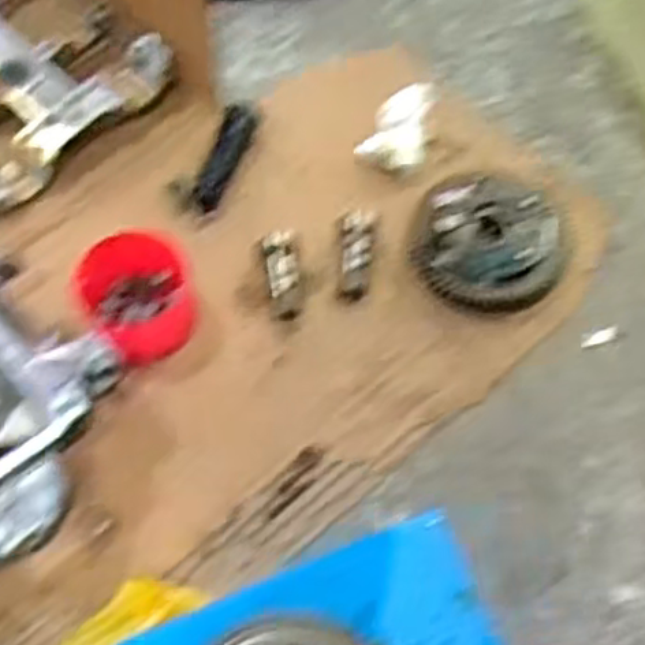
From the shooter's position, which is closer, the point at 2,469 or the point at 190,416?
the point at 2,469

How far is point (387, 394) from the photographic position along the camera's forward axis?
0.56 metres

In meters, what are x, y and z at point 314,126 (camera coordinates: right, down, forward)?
(-0.005, -0.133, 0.649)

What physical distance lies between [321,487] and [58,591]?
15.3cm

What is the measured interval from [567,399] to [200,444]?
21.8 cm

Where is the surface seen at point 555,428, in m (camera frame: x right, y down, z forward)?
(0.136, 0.062, 0.546)

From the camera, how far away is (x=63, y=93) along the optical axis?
0.66m

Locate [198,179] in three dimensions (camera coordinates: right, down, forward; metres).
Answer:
(-0.082, -0.095, 0.638)

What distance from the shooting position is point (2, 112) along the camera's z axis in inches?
25.90

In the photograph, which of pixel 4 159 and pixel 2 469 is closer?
pixel 2 469

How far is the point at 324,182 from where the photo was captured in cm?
62.5

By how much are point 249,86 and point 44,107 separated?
0.15 m

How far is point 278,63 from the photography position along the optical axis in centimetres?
71.2

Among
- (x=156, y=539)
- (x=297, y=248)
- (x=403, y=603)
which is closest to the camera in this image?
(x=403, y=603)

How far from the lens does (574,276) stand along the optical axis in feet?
1.91

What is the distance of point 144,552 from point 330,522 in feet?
0.34

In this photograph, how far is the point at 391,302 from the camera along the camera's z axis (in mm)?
582

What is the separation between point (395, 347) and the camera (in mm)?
572

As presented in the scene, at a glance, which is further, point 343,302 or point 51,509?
point 343,302

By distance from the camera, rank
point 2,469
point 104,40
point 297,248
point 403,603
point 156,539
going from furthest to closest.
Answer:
point 104,40 → point 297,248 → point 156,539 → point 2,469 → point 403,603

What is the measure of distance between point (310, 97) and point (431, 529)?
35.2 centimetres

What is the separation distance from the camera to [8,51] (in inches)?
26.62

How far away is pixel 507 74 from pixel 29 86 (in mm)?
332
